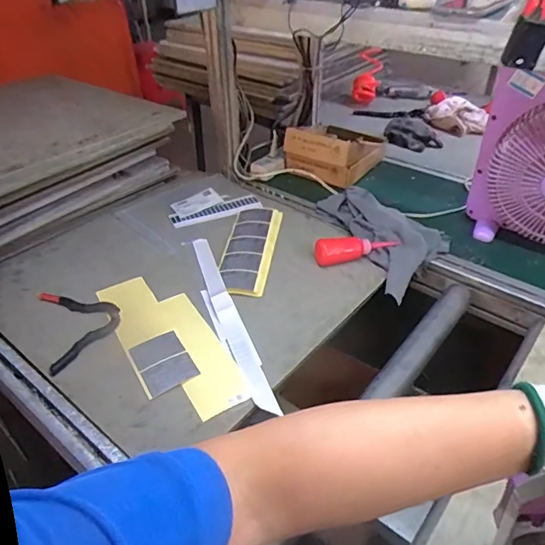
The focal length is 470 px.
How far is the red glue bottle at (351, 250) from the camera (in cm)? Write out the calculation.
Edge pixels: (313, 248), (400, 243)
True size ~ 16.0 cm
Size in pixels = sqrt((400 - 313)**2 + (248 - 243)**2) = 87 px
Depth = focal length * true size / size in pixels = 470 * 16.0 / 87 = 86.4 cm
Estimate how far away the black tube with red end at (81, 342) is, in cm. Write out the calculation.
Edge pixels: (54, 294), (54, 376)
True size ~ 13.4 cm
Size in pixels = 376 - 294 = 82 px
Depth = focal length * true size / size in pixels = 470 * 13.4 / 82 = 76.8 cm
